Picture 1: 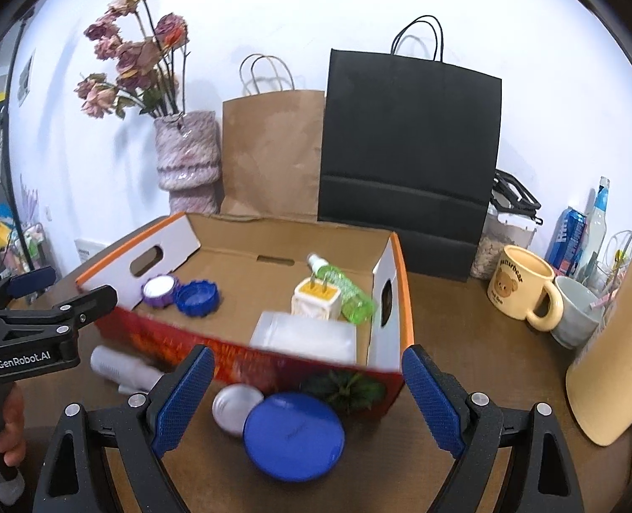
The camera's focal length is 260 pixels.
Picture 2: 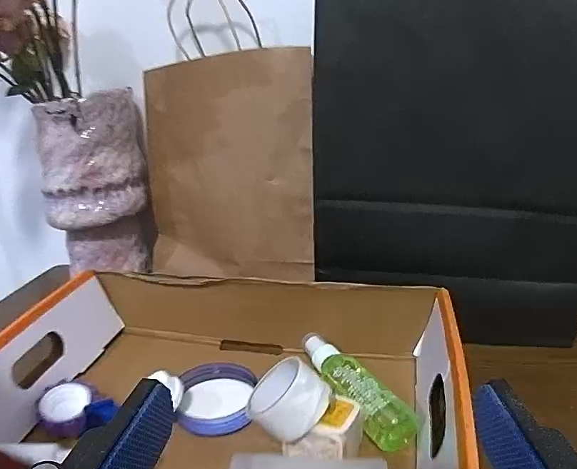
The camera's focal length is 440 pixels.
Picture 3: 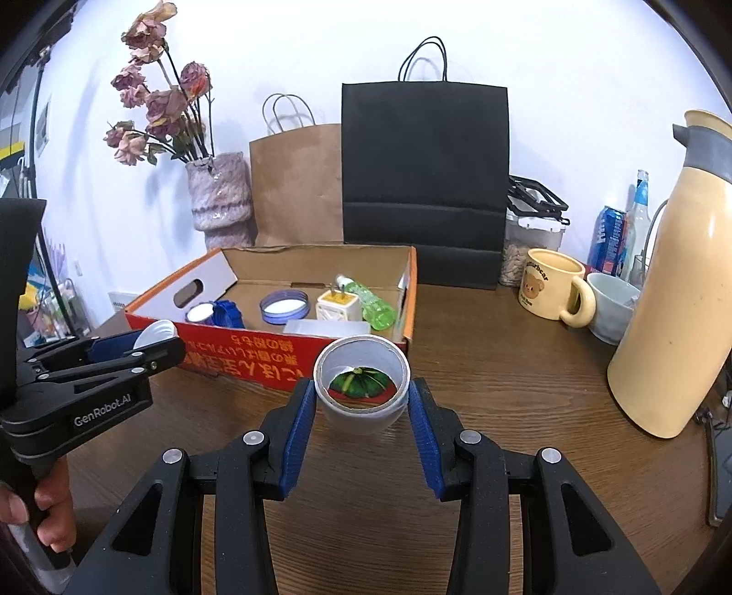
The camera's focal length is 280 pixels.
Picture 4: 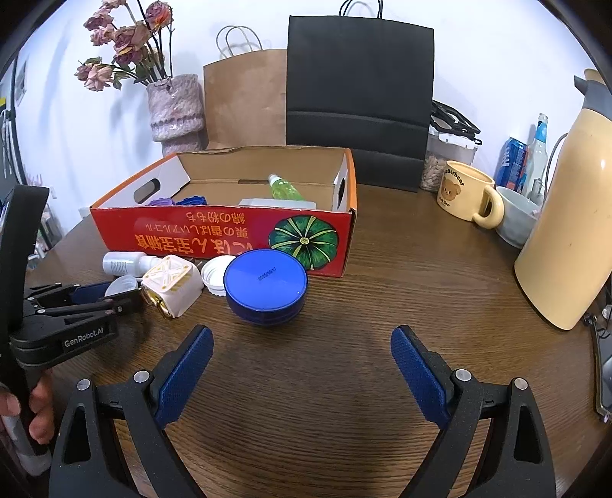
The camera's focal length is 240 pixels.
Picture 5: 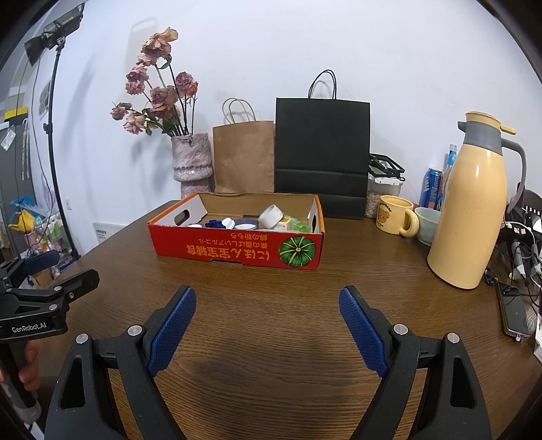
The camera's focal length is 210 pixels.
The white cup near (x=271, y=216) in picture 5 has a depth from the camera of 15.7 in.
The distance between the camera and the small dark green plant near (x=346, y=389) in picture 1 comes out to 6.0 in.
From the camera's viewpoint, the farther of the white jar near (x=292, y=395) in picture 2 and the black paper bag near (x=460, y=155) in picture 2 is the black paper bag.
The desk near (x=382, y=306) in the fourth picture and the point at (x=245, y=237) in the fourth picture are 5.2 in apart.
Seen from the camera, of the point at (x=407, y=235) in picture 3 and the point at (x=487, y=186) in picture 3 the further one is the point at (x=407, y=235) in picture 3.
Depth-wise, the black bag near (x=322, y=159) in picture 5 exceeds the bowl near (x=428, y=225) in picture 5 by 5.3 in.
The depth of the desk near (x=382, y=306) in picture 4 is 7.6 in.
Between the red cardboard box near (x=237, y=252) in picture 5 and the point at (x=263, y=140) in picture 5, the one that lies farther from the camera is the point at (x=263, y=140) in picture 5.
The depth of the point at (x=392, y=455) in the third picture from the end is 7.4 in.
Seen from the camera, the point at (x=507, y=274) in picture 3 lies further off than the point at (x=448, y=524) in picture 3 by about 11.1 in.
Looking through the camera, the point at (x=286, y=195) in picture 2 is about 16.8 in away.
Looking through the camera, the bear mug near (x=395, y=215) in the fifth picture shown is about 17.2 in away.
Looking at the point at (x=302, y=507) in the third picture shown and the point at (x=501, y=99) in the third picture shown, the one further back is the point at (x=501, y=99) in the third picture shown.
